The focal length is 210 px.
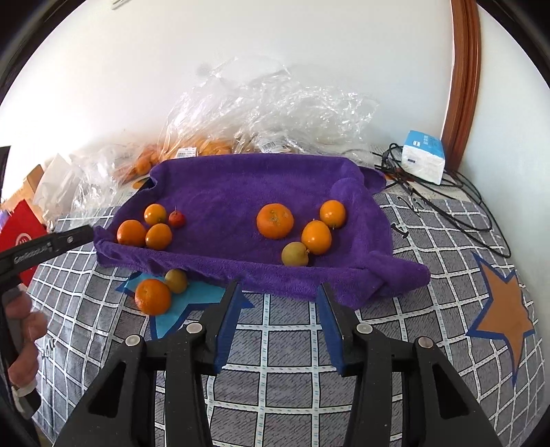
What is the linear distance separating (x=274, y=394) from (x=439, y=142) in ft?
1.728

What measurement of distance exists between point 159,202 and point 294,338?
288 millimetres

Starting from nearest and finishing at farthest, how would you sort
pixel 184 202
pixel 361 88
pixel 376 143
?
pixel 184 202 → pixel 361 88 → pixel 376 143

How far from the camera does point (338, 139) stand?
1.226ft

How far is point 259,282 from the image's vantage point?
18.9 cm

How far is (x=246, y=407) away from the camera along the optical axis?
12.5 cm

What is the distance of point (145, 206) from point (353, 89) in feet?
1.538

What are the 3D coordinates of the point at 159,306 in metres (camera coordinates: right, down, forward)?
(-0.116, 0.070, 0.174)

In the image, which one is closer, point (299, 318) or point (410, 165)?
point (299, 318)

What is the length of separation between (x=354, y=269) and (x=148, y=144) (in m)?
0.490

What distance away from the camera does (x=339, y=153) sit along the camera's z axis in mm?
358

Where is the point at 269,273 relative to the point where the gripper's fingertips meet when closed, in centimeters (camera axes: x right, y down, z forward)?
(-1.0, -0.3, 5.1)

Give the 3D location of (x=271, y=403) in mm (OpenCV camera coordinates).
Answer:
(-6, 134, 128)

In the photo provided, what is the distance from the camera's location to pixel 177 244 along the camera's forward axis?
24.2cm

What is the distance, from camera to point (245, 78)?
1.148 feet

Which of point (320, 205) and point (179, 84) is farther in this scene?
point (179, 84)

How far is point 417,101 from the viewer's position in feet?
1.159

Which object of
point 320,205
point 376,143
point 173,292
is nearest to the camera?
point 173,292

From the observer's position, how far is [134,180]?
0.380m

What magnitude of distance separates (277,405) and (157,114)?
23.13 inches

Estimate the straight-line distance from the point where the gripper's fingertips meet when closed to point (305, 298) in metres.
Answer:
0.069

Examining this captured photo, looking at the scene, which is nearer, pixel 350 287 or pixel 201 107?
pixel 350 287

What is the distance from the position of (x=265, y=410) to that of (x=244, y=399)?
0.020 meters

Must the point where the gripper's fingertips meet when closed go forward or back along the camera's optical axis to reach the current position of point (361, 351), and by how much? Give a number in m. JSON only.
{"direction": "back", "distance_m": 0.065}

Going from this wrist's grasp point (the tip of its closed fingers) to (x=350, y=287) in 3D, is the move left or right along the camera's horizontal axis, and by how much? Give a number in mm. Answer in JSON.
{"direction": "right", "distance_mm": 59}

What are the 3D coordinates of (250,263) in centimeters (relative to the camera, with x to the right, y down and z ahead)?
(-2.5, 2.6, 18.2)

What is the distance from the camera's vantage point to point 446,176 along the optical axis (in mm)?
350
